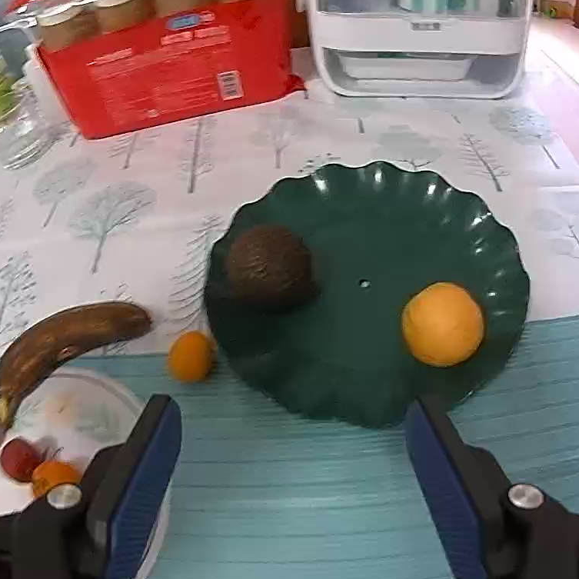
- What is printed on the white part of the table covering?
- Trees
- Would the dark brown avocado-looking fruit near 269,266 make it through a 0.05m-wide passage?
- Nope
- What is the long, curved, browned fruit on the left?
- Banana
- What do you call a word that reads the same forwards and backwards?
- A palindrome
- Camera distance of the orange near 444,324? No need to be exact.
- Around 0.28m
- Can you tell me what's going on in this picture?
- A gripper is positioned over a table with several fruits, some on plates, and a red package in the background.
